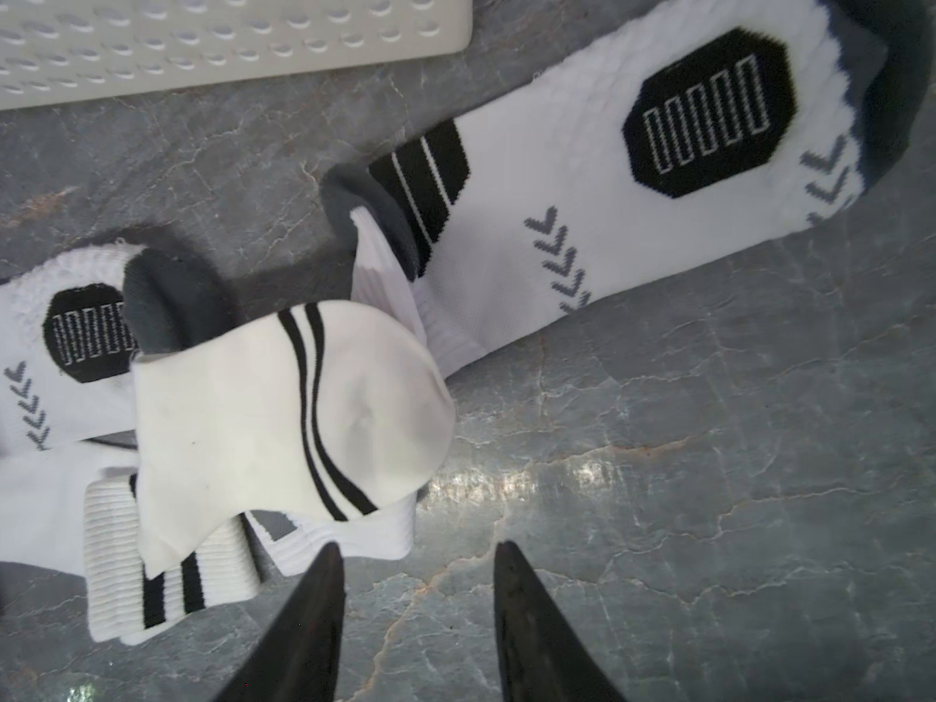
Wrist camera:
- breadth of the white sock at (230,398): 2.9 inches
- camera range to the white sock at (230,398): 6.1 inches
